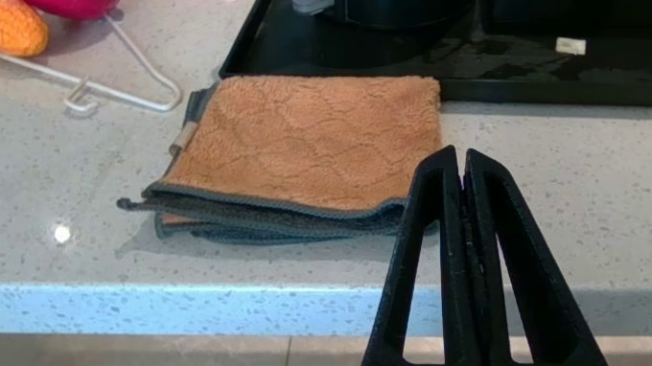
### Need depth of the point at (x=72, y=352) from the camera. Use centimeters. Reply in plain English.
Roughly 135.1 centimeters from the viewpoint.

### In the actual world, the point at (x=43, y=359) is how far from the point at (x=5, y=123) (centimeters)? Reply in plain English.
The distance is about 107.2 centimeters.

### How much farther from the camera is the point at (x=5, y=123) than the point at (x=314, y=155) (centimeters)? Reply in plain English.
Close to 8.0 centimeters.

### The point at (x=209, y=258) to the point at (x=314, y=155), how far (centimeters)? Reply in plain English.
~7.6 centimeters

### How far would I have to move to get from the point at (x=267, y=11) to the point at (x=615, y=22) in a straight line (centimeters)? Reply in plain English.
My estimate is 27.2 centimeters.

### What's the depth of the point at (x=615, y=22) in this frame (centimeters)? Reply in plain English.
Around 46.0 centimeters.

### At what distance from the camera does the point at (x=209, y=258) appear (centimeters)? Reply in plain English.
Estimated at 31.3 centimeters.

### The point at (x=267, y=11) — depth (centimeters)? Reply in plain English.
Roughly 51.6 centimeters from the viewpoint.

